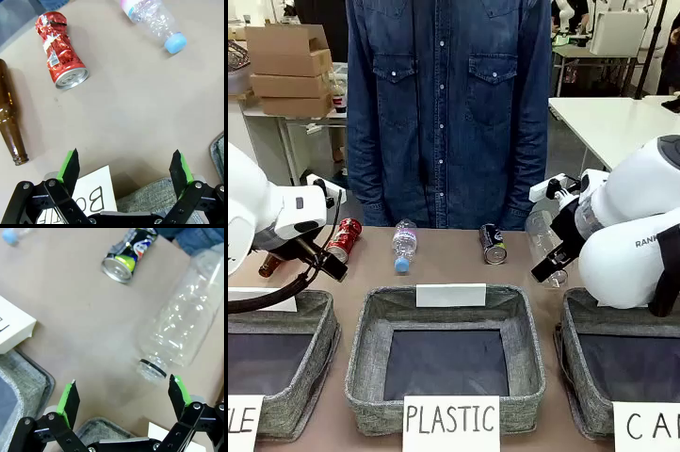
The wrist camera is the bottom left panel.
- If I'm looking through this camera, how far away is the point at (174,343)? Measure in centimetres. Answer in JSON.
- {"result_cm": 24.5}
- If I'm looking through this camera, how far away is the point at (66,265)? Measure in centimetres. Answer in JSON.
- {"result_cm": 24.0}
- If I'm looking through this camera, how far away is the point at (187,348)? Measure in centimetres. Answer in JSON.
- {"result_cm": 24.8}
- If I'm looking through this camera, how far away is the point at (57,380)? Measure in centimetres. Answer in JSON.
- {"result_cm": 22.4}
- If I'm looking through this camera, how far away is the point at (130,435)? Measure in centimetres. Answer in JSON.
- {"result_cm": 21.1}
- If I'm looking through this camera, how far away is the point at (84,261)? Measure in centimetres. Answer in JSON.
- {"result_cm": 24.3}
